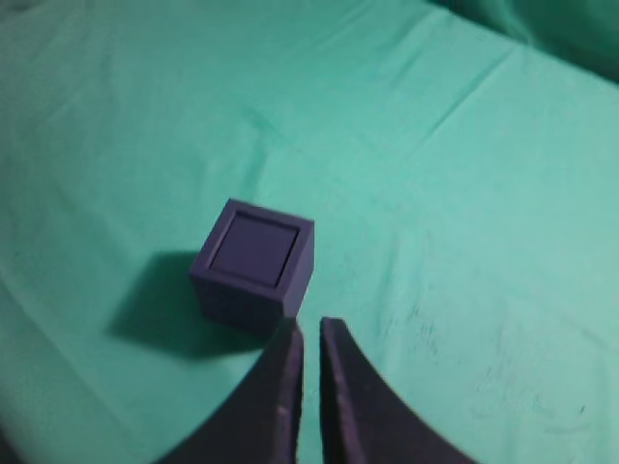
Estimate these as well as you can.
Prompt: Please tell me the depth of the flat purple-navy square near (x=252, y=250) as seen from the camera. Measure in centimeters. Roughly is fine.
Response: That's 38 cm.

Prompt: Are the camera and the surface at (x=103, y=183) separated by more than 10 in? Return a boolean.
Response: True

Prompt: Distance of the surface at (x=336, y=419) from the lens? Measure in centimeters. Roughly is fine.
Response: Approximately 8 cm.

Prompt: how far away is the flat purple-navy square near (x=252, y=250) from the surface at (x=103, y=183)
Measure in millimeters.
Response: I'd say 243 mm.

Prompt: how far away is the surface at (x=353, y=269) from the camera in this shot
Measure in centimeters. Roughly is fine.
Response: Its depth is about 47 cm.

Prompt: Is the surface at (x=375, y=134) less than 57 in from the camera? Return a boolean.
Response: True

